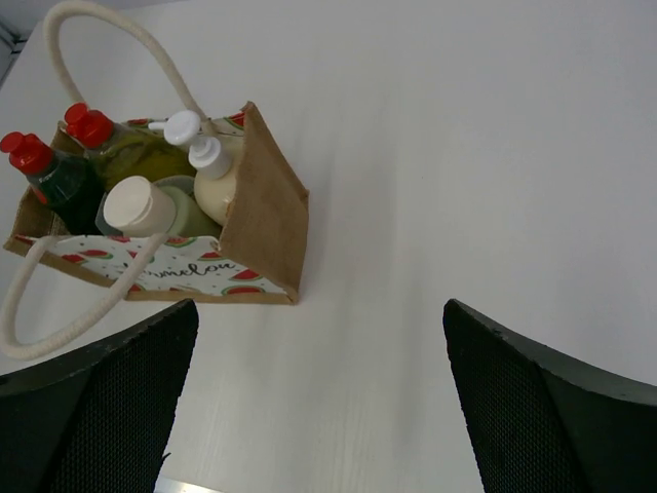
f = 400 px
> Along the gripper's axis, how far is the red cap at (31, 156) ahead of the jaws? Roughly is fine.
18 cm
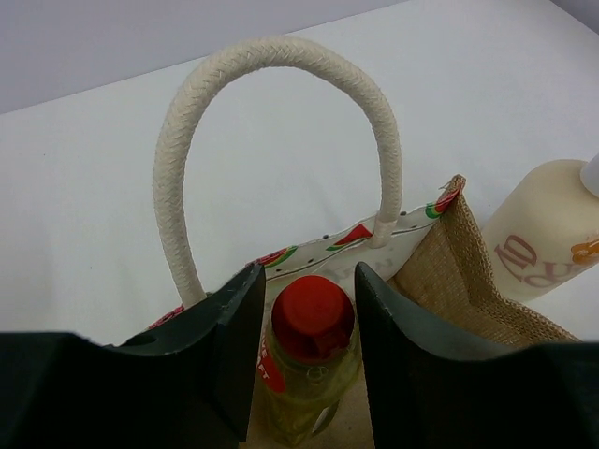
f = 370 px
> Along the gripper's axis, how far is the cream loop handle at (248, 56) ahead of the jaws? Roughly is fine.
3 cm
